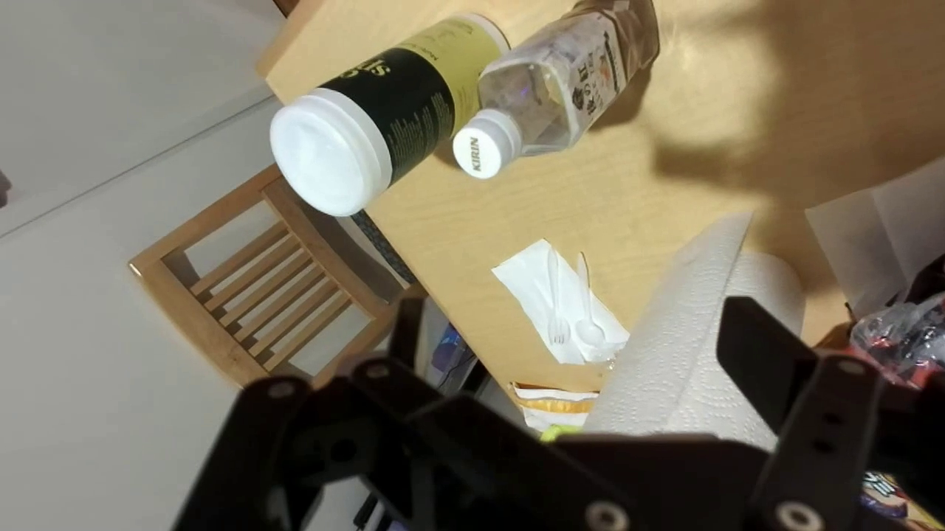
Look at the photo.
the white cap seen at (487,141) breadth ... 4 cm
